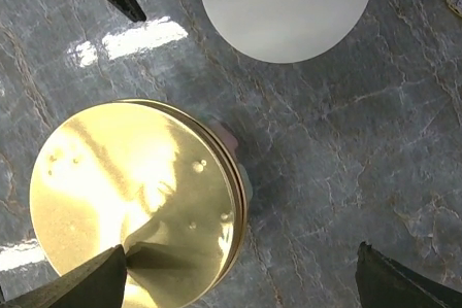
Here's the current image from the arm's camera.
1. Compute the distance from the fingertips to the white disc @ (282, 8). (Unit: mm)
121 millimeters away.
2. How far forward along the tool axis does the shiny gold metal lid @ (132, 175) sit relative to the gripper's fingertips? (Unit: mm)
Close to 20 millimeters.
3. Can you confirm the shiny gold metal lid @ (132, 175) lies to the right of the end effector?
no
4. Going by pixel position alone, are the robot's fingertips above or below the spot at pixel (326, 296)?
In the image, the robot's fingertips are above the spot at pixel (326, 296).
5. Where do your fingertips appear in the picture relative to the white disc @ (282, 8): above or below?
In the picture, the fingertips are below the white disc @ (282, 8).
